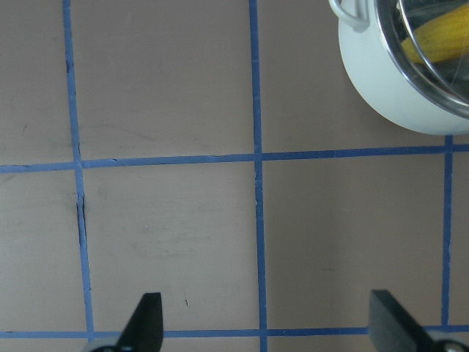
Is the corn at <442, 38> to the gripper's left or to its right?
To line up with the corn at <442, 38>, the gripper must shift right.

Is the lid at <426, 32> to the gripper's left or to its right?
To line up with the lid at <426, 32>, the gripper must shift right.

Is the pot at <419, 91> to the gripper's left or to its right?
To line up with the pot at <419, 91>, the gripper must shift right.

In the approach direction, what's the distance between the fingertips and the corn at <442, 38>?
Measured along the approach axis, the fingertips are short of the corn at <442, 38> by 19.6 centimeters.

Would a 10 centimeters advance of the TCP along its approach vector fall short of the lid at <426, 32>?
Yes.

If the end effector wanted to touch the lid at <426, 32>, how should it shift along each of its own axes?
The TCP reaches the lid at <426, 32> after a tool-frame translation of 18.0 centimeters right, 18.4 centimeters up and 20.1 centimeters forward.

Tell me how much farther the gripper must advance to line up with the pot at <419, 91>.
Looking down the gripper's axis, the fingertips are behind the pot at <419, 91> by 15.4 centimeters.

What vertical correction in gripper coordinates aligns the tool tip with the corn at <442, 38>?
The up/down move of the end effector in its own frame that lines it up with the corn at <442, 38> is 17.7 centimeters up.

